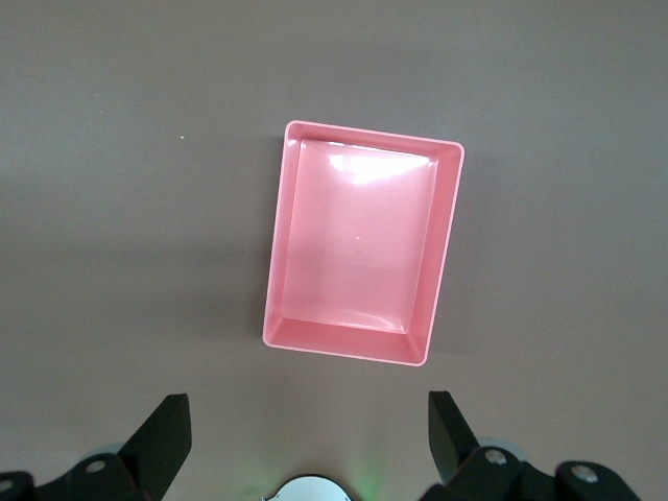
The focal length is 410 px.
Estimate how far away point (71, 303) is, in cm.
68.9
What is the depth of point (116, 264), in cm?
67.6
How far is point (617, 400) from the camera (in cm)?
69.6
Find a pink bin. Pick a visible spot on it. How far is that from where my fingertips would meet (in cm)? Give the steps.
Where the fingertips would meet: pixel (309, 399), depth ≈ 16.4 cm
Pink bin: pixel (365, 209), depth ≈ 65.0 cm
Forward = object depth − fingertip depth = 65.0 − 16.4 = 48.6 cm
Right of the fingertips ≈ 5.8 cm
Down from the fingertips ≈ -12.9 cm
Total distance = √(forward² + right² + down²) = √(48.6² + 5.8² + (-12.9)²) = 50.6 cm
